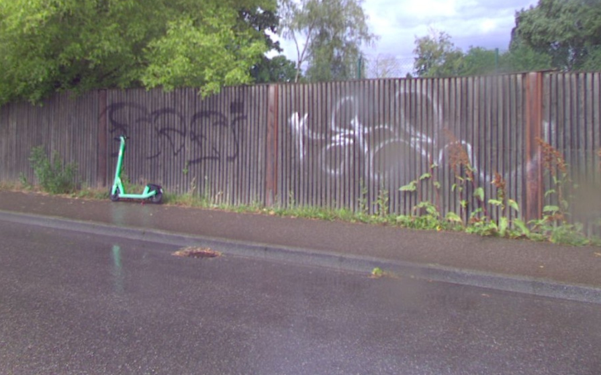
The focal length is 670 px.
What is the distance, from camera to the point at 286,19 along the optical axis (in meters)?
74.5

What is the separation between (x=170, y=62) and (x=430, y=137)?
5.06 metres

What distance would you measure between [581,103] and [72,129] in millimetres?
9388

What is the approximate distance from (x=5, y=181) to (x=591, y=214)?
1169 cm

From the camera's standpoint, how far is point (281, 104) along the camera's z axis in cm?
1078

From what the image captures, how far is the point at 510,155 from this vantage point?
9.10 m

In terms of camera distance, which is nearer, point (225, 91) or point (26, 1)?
point (26, 1)

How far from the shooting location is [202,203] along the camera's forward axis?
1163cm

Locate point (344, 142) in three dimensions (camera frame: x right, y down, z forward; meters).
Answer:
(0.65, -0.67, 10.29)

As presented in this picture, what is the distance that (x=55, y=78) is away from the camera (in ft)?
43.3

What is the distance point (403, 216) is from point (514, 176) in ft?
5.18

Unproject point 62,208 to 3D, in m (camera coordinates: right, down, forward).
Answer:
(-4.78, 0.43, 13.18)

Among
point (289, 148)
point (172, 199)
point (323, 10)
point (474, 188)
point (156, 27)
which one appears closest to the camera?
point (474, 188)

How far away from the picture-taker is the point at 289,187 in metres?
10.8

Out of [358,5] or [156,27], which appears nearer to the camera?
[156,27]

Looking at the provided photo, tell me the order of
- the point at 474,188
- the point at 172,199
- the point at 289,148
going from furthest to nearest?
the point at 172,199, the point at 289,148, the point at 474,188

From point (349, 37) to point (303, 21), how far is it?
6281 millimetres

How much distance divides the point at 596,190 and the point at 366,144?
9.97 feet

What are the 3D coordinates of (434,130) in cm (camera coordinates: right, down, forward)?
(184, -79, 960)

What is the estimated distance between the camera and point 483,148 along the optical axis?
367 inches

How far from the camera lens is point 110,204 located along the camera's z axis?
12.0m

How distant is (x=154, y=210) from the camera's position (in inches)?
445

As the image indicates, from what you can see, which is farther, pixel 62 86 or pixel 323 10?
pixel 323 10
